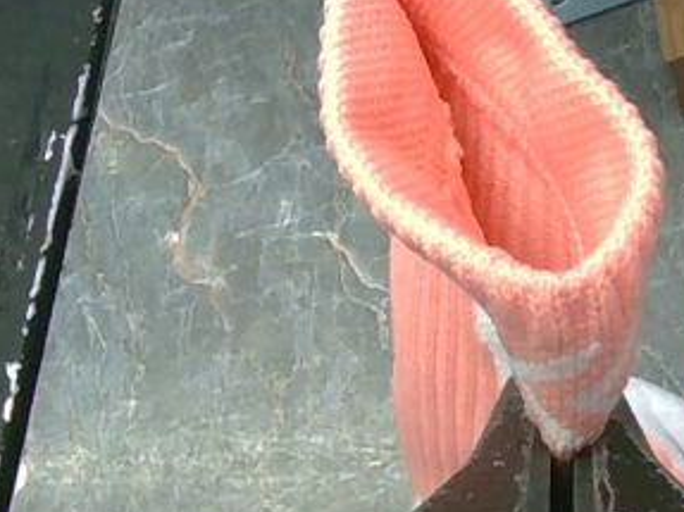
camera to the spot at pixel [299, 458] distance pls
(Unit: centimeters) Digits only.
39.7
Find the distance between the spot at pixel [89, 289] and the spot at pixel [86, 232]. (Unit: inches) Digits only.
1.1
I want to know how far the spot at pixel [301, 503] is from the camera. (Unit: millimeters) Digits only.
389
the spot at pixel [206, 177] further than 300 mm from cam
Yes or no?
yes
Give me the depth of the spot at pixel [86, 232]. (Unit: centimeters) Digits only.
46.0
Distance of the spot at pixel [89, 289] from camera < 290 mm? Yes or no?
no
